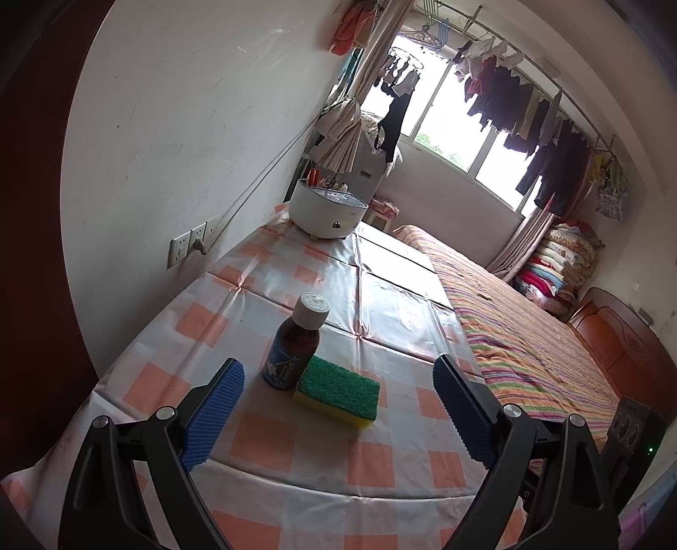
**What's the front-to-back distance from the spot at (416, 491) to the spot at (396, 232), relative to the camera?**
1.39 m

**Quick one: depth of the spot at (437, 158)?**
2.31 m

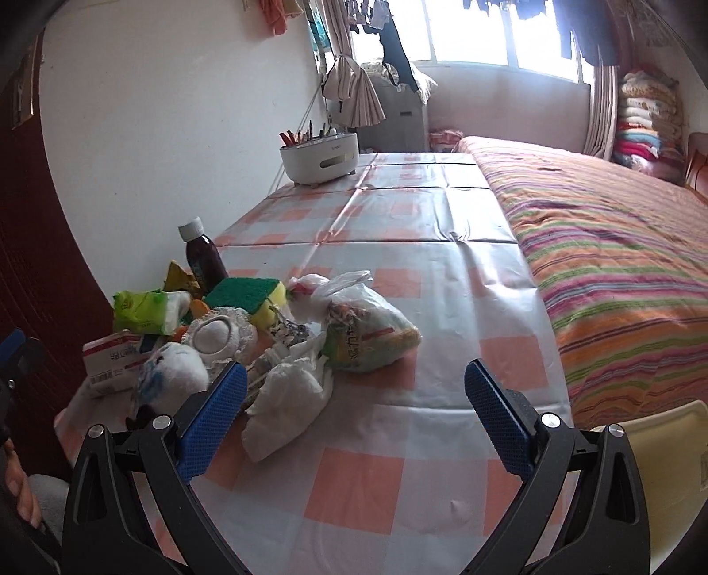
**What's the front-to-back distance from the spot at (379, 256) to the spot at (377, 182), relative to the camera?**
0.27 m

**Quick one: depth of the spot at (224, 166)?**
0.76 m

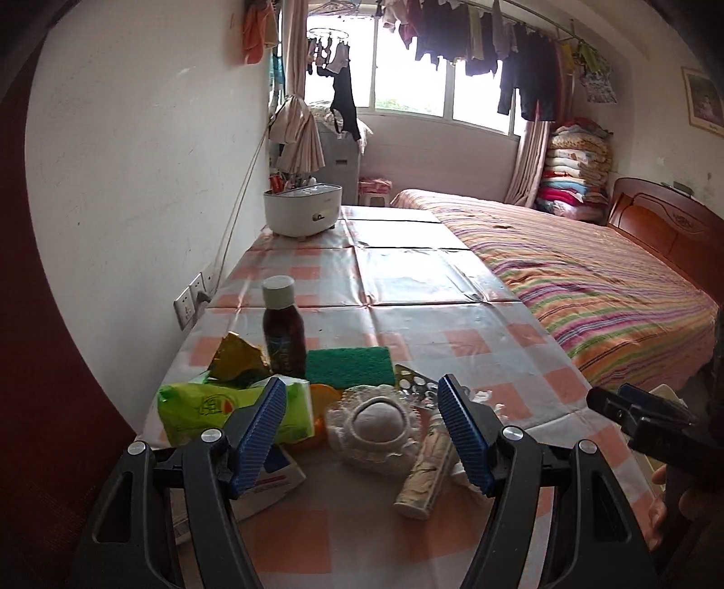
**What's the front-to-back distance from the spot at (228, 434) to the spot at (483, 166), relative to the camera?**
2.38 m

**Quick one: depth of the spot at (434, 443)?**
0.21 m

